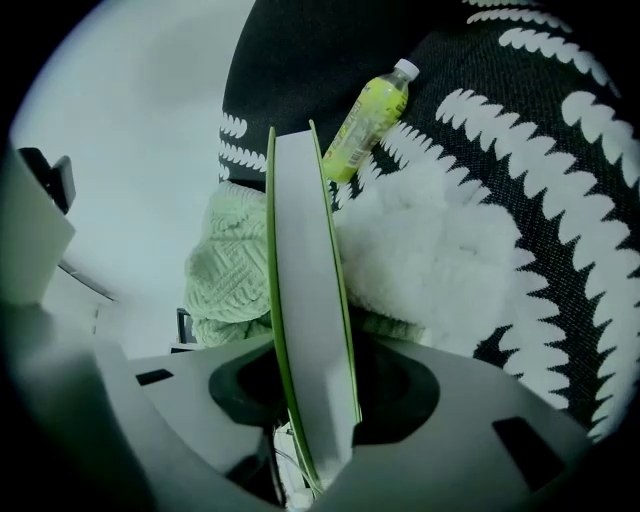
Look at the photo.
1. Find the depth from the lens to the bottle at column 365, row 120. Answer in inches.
It's roughly 6.5 inches from the lens.
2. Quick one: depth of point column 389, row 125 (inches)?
Somewhere near 6.5 inches.
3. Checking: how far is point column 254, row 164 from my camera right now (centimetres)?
That's 30.3 centimetres.
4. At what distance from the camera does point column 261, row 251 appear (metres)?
0.250 metres or so.
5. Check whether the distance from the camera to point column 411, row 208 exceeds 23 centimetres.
No.
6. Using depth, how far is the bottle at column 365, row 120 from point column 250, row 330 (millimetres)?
They're about 406 millimetres apart.
